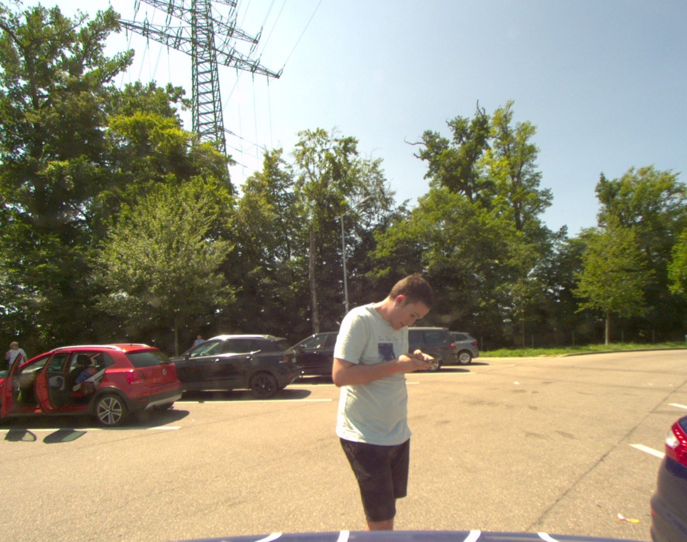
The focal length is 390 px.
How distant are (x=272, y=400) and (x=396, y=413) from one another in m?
7.73

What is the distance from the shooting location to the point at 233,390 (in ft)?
30.0

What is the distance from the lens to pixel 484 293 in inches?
1032

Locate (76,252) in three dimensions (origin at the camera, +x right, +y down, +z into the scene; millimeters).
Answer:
(-15397, -986, 22905)

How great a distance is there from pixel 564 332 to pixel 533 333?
153 inches

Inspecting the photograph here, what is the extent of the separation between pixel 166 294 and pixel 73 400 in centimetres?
942

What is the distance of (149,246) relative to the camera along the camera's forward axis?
655 inches

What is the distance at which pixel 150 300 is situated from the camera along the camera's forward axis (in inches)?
662

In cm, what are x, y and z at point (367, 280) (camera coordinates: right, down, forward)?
(173, 78, 2857)

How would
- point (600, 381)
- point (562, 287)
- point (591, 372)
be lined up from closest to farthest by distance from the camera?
1. point (600, 381)
2. point (591, 372)
3. point (562, 287)

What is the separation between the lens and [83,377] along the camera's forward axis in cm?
703

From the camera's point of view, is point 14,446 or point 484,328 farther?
point 484,328

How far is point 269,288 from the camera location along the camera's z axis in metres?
23.7

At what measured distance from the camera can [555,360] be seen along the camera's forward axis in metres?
18.7

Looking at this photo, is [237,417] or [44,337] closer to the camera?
[237,417]

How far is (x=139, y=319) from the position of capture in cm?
1727

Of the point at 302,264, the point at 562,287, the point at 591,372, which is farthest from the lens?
the point at 562,287

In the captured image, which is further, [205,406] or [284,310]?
[284,310]

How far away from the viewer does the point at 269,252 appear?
27.0 meters

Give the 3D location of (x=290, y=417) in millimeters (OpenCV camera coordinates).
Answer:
(-1080, 2976, 7528)

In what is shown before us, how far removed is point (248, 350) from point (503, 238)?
26314 millimetres

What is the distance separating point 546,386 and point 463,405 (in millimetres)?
4084

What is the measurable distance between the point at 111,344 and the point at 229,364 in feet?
46.9
